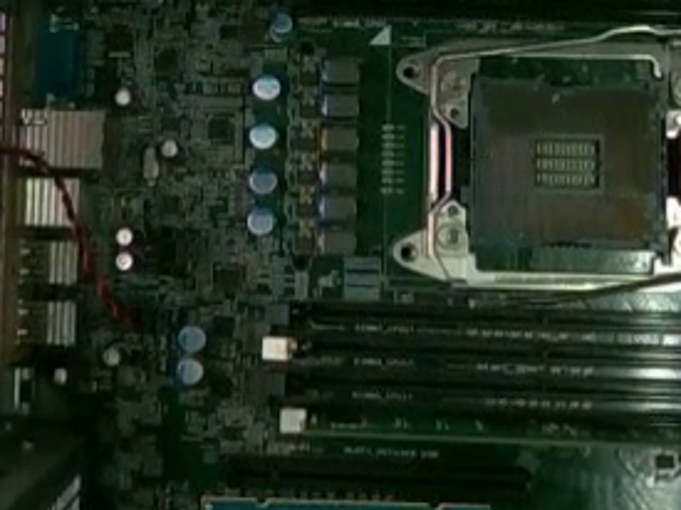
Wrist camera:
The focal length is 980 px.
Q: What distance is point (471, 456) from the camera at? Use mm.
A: 305 mm
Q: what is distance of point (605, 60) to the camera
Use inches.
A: 12.0 in
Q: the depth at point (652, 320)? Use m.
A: 0.306 m
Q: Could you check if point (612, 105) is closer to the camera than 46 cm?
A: Yes
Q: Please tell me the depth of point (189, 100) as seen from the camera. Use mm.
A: 299 mm
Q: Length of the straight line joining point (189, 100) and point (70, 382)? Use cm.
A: 9.4 cm
